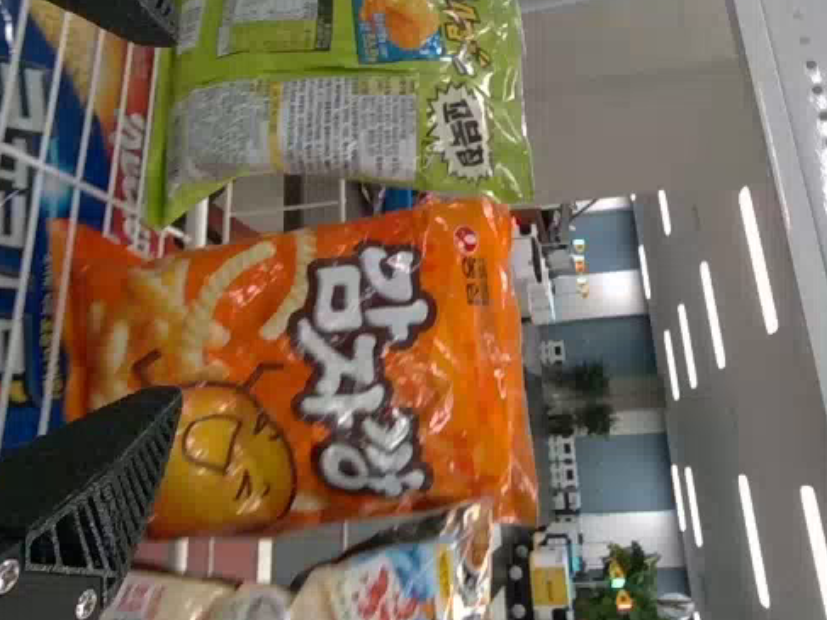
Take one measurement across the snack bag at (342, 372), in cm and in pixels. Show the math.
Actual span ~ 21.5 cm
Edges: (67, 394), (521, 359)
Apparent span = sqrt((521 - 67)**2 + (394 - 359)**2) = 455 px
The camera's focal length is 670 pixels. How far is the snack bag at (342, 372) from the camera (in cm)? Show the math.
Distance from the camera = focal length * actual span / apparent span = 670 * 21.5 / 455 = 31.7 cm
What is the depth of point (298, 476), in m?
0.31
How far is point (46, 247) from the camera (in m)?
0.34
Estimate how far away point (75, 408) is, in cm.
30.0
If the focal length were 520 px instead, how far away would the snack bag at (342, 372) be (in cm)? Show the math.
Distance from the camera = focal length * actual span / apparent span = 520 * 21.5 / 455 = 24.6 cm
